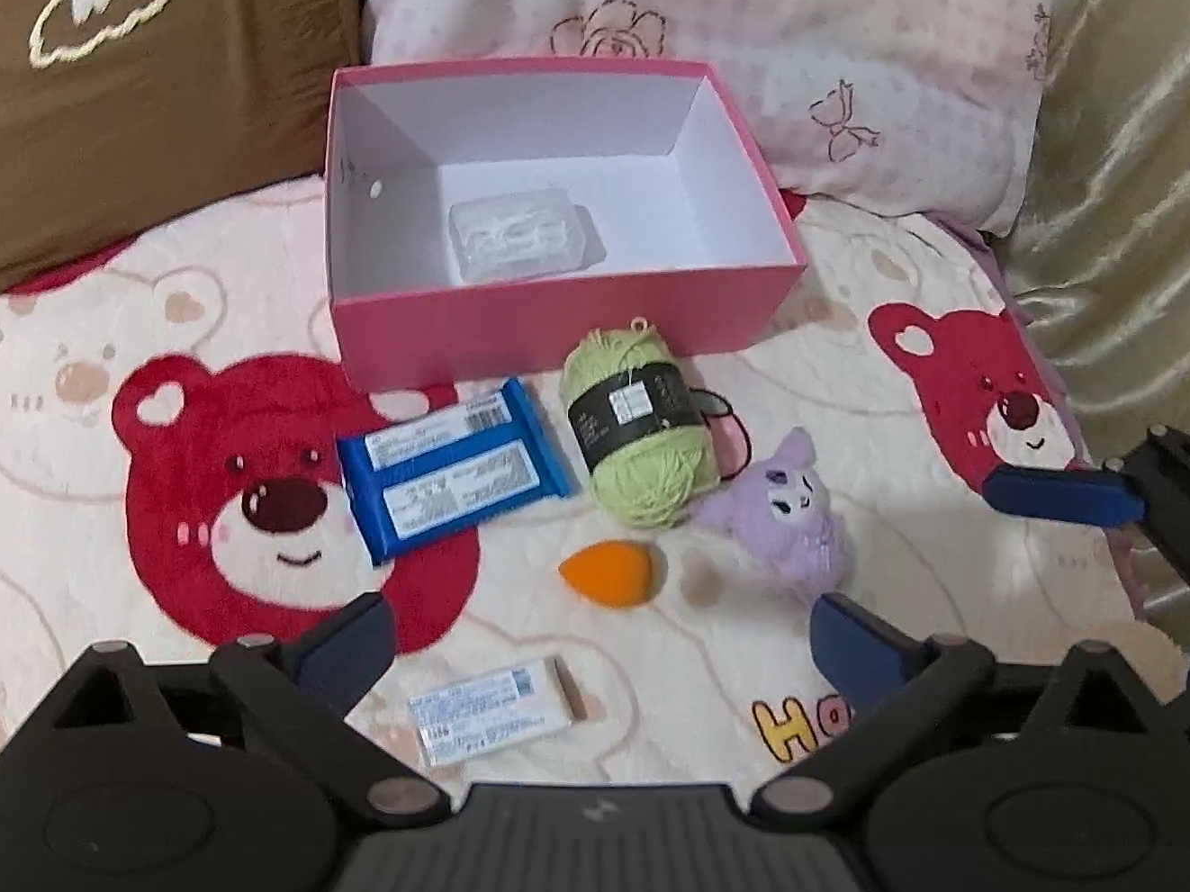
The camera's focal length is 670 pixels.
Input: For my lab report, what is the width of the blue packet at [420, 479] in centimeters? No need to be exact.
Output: Maybe 7 cm.
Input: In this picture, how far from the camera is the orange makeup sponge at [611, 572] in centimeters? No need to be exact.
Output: Roughly 37 cm.
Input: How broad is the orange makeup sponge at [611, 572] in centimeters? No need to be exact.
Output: roughly 4 cm
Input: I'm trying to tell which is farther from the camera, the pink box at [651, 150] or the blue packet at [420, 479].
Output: The pink box is the more distant one.
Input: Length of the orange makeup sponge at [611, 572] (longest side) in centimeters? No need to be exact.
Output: About 5 cm, I think.
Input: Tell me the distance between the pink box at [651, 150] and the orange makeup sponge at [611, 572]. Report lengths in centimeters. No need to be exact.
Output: The distance is about 37 cm.
